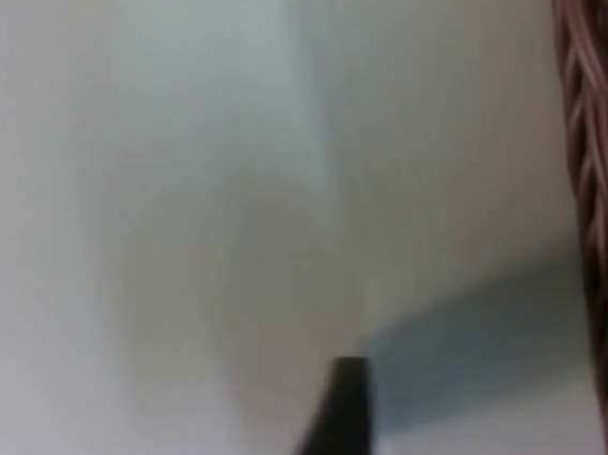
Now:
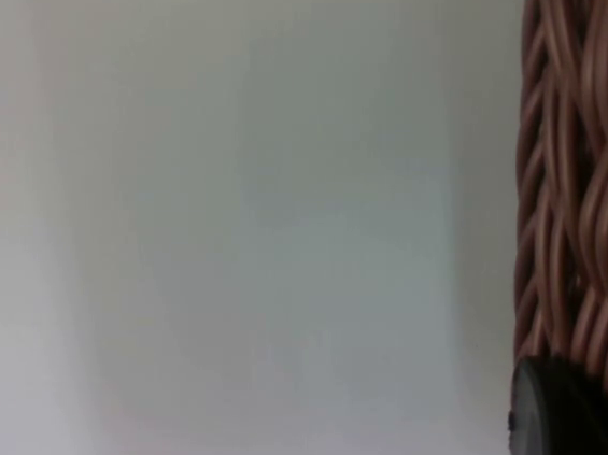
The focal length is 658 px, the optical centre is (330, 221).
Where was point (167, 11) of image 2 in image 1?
out of view
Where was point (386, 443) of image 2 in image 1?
out of view
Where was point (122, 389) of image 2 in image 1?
out of view
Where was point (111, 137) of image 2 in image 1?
out of view
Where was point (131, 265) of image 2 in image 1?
out of view
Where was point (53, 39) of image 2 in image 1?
out of view
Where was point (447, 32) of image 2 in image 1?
out of view
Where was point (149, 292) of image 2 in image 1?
out of view
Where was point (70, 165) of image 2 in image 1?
out of view
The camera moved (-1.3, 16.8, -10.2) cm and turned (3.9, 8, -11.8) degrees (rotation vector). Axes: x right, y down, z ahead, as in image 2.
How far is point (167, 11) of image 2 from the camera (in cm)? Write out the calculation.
Match in image 1: out of view, so can't triangulate
Depth ≈ 20.9 cm
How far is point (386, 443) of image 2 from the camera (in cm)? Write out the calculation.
Match in image 1: out of view, so can't triangulate
Depth ≈ 26.6 cm
